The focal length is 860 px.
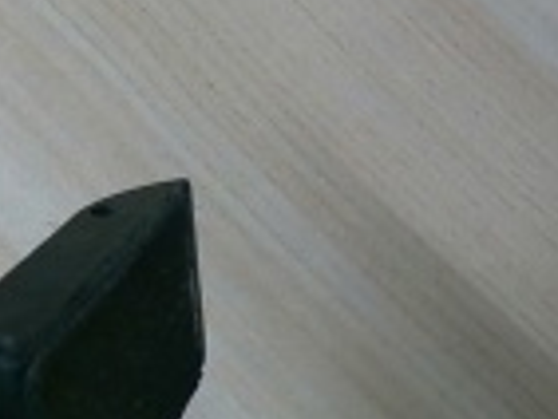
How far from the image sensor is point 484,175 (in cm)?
13.4

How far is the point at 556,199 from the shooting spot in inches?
5.17

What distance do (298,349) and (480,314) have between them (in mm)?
29

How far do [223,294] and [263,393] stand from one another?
1.7 centimetres

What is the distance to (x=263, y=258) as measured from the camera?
0.460 feet

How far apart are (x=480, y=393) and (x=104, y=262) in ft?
0.234

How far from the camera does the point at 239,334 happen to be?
14.0 cm

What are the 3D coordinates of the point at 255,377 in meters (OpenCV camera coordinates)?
(-0.003, 0.026, 0.138)

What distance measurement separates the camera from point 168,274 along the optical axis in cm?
9.2

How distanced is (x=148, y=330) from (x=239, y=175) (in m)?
0.058

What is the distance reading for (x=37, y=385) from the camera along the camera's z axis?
68 mm

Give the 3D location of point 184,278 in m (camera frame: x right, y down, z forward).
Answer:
(-0.010, 0.007, 0.096)

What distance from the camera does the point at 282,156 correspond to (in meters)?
0.142

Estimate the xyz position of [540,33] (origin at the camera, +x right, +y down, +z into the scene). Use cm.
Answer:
(4.3, -2.9, 13.5)

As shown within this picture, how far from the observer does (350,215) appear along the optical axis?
0.138 metres

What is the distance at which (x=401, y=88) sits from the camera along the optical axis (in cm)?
13.9
